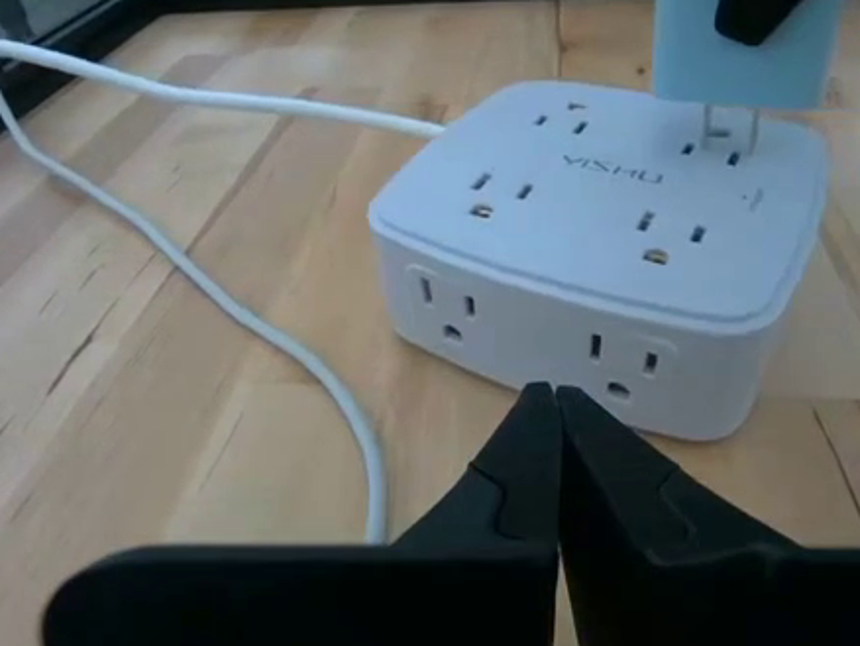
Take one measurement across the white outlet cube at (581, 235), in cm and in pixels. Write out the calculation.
Real size ≈ 10.3 cm
Endpoints: (389, 179), (792, 298)
Size in pixels = √((792 − 389)² + (298 − 179)²) = 420 px
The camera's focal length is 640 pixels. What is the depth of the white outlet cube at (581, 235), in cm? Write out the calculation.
Depth = focal length × real size / size in pixels = 640 × 10.3 / 420 = 15.7 cm
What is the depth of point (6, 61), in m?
0.320
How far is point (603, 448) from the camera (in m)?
0.081
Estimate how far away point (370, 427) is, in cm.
16.7
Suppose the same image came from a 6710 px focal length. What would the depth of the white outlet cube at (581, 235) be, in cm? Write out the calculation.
Depth = focal length × real size / size in pixels = 6710 × 10.3 / 420 = 164.6 cm
